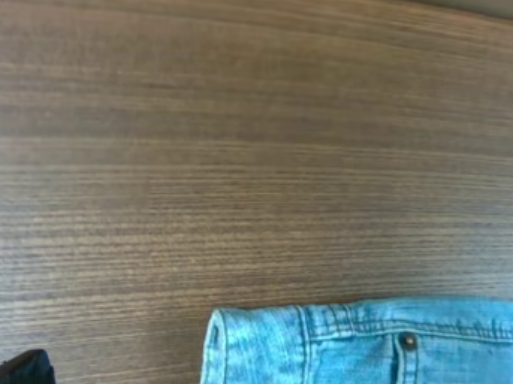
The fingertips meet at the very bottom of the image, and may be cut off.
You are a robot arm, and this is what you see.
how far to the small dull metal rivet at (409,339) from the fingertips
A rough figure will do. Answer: About 15 centimeters straight-line.
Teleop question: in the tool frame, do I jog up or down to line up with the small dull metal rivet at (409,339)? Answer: The gripper should go down.
